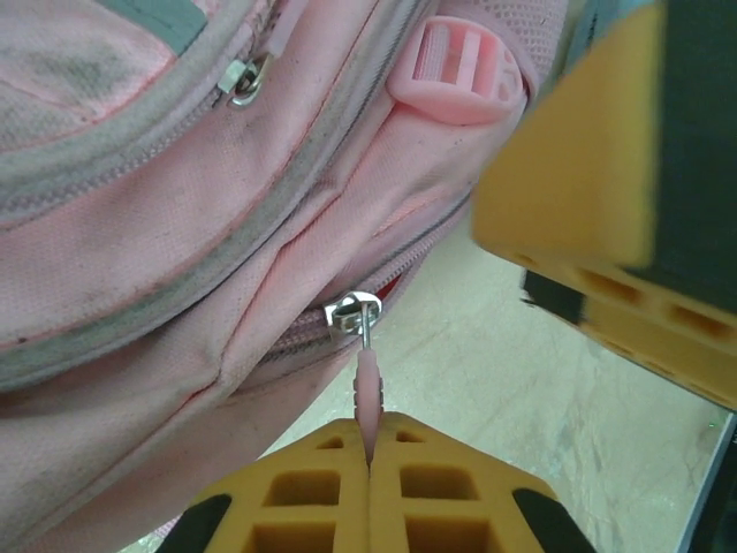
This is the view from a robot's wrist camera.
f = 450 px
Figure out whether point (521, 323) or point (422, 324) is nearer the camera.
point (422, 324)
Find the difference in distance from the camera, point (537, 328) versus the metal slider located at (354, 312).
about 9.7 cm
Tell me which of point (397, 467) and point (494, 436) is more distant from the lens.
point (494, 436)
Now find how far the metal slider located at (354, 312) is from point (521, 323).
about 12.0 cm
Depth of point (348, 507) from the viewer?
about 6.1 cm
